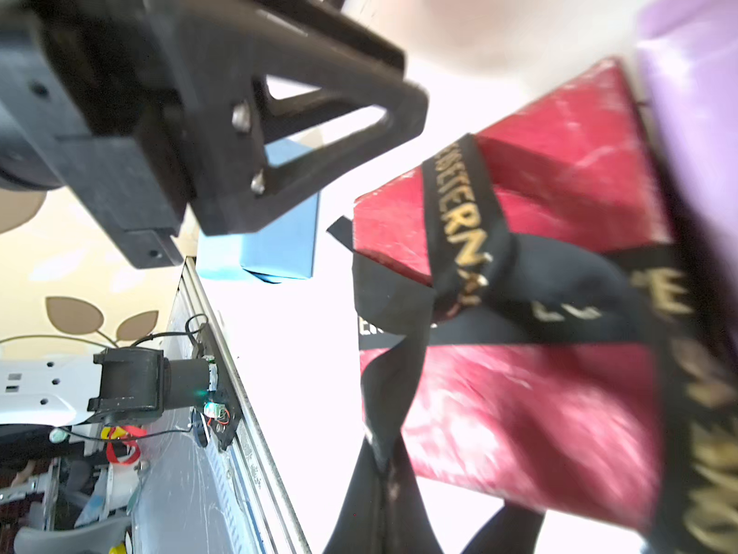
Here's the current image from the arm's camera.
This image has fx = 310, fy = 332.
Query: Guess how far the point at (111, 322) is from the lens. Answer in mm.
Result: About 699 mm.
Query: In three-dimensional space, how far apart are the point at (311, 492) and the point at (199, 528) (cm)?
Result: About 31.0 cm.
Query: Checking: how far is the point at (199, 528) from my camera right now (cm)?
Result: About 47.4 cm.
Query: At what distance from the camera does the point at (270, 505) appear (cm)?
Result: About 34.6 cm.
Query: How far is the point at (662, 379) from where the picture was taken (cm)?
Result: About 7.7 cm.
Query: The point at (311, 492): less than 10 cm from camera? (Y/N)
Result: N.
